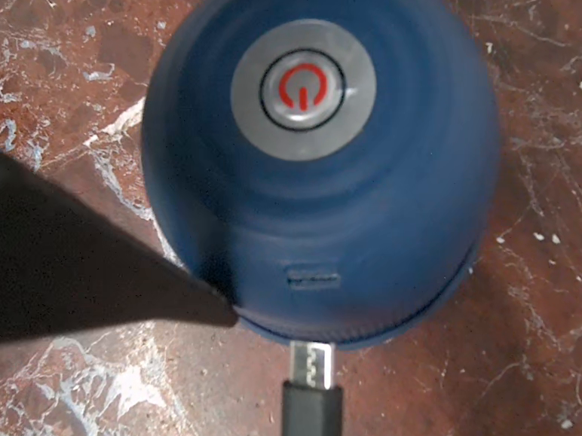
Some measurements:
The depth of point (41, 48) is 0.262 m.
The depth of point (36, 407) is 0.215 m.
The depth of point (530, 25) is 0.220 m.
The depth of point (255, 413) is 0.199 m.
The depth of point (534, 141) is 0.207 m.
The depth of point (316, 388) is 0.084 m.
